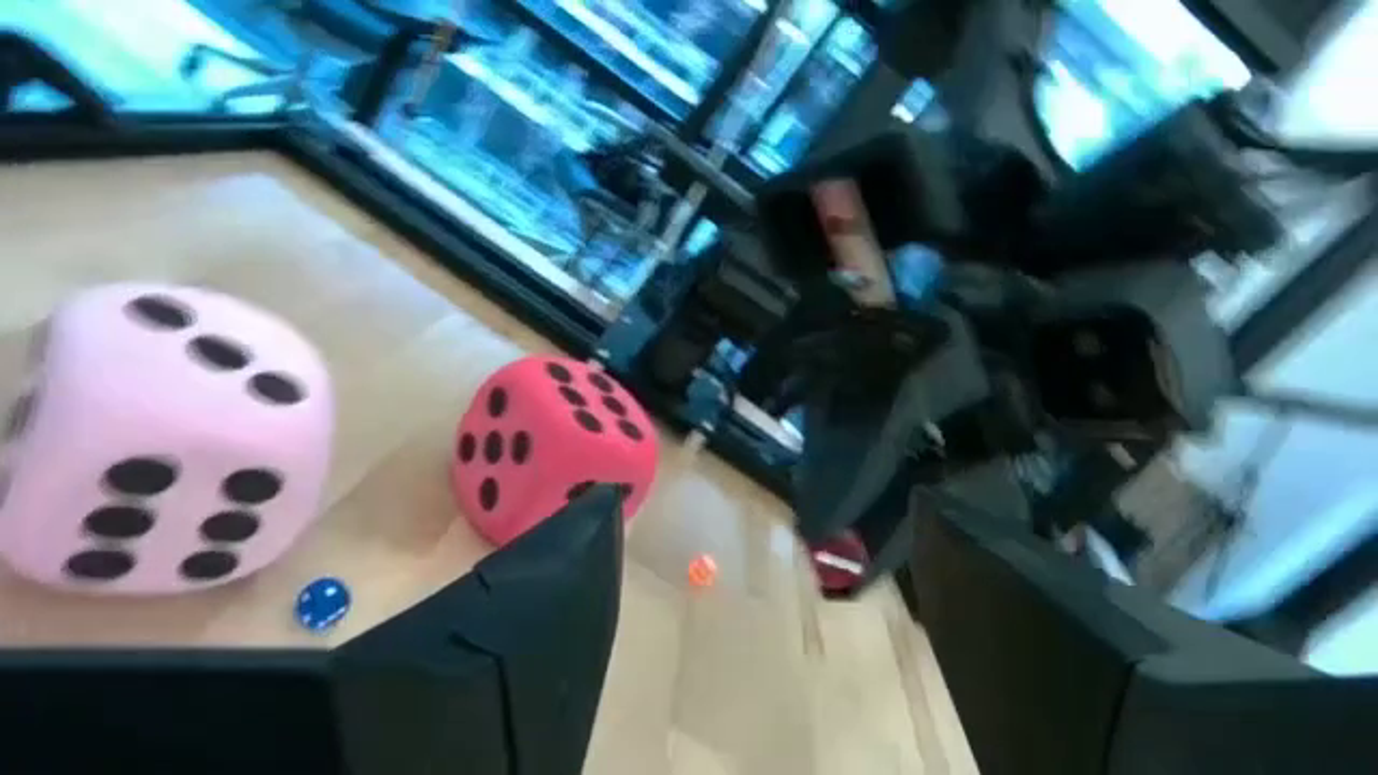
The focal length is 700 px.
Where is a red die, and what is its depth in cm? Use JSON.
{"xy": [556, 431], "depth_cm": 33.2}
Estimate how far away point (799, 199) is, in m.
0.224
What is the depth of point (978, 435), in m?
0.233
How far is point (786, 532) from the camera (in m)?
0.591
